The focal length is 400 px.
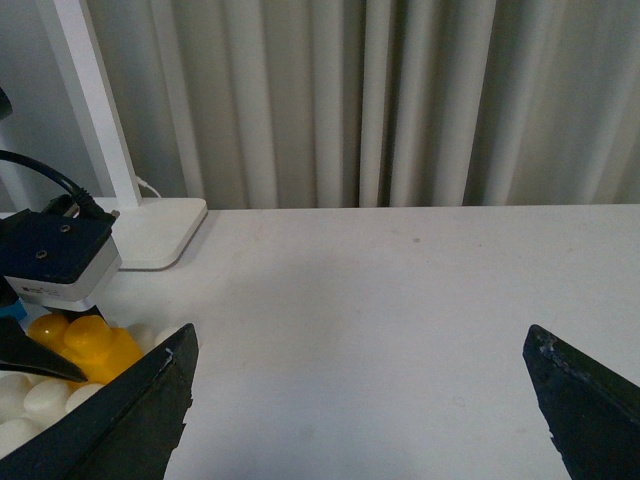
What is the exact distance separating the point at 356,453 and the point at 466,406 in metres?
0.088

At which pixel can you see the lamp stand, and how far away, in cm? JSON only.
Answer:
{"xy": [160, 234], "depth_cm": 46.8}

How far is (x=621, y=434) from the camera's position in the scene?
0.234ft

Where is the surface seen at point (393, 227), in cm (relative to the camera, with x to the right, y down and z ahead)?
(9.4, -2.2, 51.6)

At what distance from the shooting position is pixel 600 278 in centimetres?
41.3

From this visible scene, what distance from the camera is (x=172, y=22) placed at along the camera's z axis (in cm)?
48.3

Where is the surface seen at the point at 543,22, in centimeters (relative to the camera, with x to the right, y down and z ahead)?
(26.3, -26.2, 46.4)

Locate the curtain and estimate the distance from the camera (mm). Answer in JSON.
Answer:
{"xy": [400, 100], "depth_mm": 522}

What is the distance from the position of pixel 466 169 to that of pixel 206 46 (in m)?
0.386

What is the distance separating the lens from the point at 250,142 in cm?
56.2

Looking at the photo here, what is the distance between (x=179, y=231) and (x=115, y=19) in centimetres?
28.8

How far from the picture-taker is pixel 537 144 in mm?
573

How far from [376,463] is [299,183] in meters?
0.443

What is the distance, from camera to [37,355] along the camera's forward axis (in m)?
0.235

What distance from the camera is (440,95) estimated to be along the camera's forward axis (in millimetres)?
531

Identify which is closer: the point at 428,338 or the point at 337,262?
the point at 428,338

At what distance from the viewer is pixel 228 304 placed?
0.387 meters

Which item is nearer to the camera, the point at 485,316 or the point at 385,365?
the point at 385,365

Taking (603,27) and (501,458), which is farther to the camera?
(603,27)
